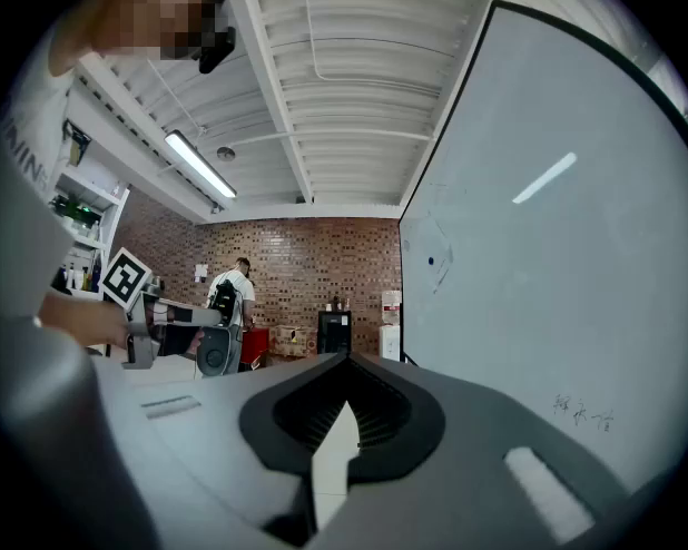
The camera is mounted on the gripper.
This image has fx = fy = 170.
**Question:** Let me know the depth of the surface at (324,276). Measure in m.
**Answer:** 2.24

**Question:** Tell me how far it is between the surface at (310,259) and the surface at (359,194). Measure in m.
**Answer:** 1.23

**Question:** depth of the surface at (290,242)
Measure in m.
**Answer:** 2.31

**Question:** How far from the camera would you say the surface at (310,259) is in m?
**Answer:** 2.27

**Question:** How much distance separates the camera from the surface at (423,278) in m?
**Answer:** 0.69

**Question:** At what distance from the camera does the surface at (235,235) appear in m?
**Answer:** 2.36

